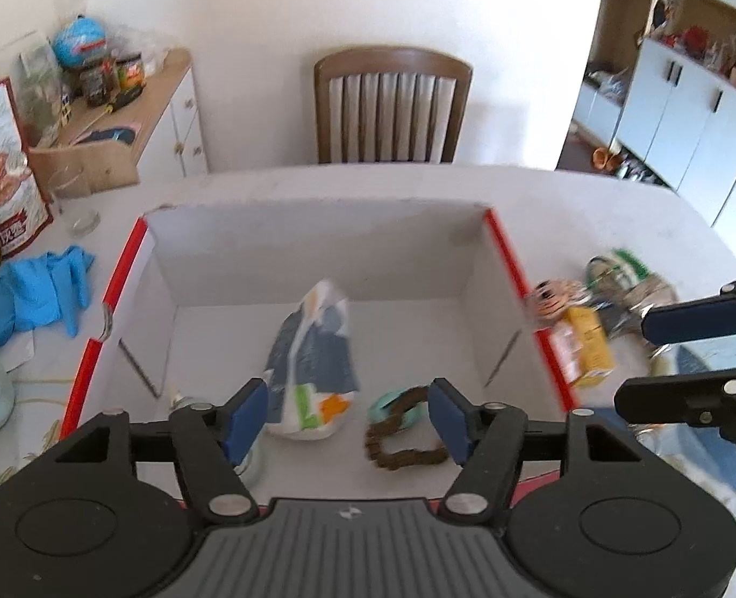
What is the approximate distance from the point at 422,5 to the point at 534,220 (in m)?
0.83

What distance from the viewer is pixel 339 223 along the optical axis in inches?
12.27

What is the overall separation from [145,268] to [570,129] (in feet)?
10.36

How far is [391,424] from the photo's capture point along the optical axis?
26.4cm

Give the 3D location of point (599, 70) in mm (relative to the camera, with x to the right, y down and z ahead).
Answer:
(1801, -1724, 2344)

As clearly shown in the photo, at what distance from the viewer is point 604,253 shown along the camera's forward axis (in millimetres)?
463

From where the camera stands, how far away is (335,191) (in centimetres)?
49.7

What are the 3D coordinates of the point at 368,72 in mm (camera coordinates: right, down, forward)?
(6, -606, 959)

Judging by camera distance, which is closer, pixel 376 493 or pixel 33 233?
pixel 376 493

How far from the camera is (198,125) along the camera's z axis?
3.200 feet

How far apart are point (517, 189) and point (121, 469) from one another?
57.7cm

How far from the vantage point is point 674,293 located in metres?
0.34

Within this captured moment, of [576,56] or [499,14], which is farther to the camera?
[576,56]

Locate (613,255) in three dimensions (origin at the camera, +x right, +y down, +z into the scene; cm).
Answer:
(32.7, -5.6, 46.2)

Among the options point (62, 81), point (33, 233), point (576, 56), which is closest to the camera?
point (33, 233)

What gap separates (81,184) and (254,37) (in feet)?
2.47

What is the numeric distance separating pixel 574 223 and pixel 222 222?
1.477 ft

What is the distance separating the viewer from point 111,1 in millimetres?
671

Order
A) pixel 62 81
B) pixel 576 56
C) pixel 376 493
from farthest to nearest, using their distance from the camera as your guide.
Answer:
pixel 576 56
pixel 62 81
pixel 376 493

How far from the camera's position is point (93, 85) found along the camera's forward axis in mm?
625

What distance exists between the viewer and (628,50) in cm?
211.7

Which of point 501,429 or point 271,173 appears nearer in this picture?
point 501,429

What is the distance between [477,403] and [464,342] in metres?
0.06
